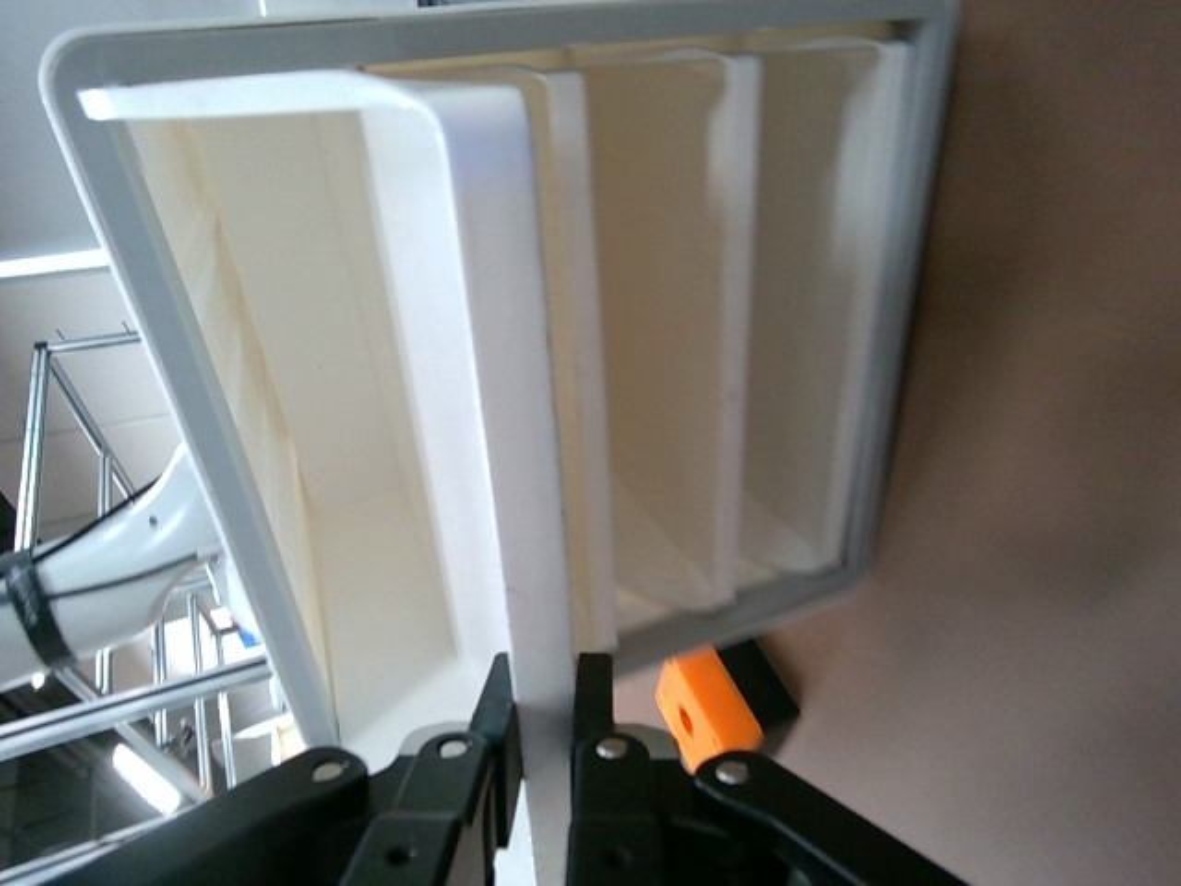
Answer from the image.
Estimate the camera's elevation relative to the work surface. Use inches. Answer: about 9.8 in
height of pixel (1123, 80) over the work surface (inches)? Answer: about 0.0 in
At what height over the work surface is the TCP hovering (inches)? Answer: about 8.5 in
